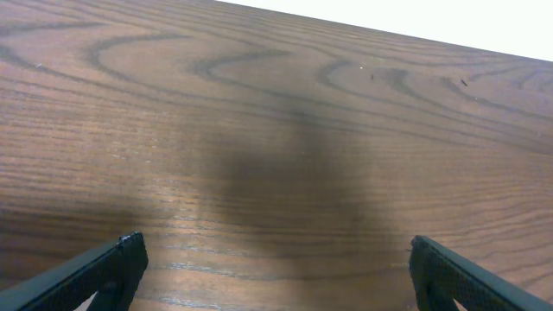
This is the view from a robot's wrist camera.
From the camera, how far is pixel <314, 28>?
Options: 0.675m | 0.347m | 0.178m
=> 0.347m
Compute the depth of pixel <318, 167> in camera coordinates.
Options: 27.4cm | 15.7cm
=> 27.4cm
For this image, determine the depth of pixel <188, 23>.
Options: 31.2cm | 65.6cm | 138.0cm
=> 31.2cm
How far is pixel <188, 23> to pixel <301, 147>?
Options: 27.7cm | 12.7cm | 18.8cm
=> 18.8cm
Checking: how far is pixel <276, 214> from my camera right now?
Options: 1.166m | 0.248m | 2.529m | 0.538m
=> 0.248m
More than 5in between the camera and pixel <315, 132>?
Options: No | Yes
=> Yes
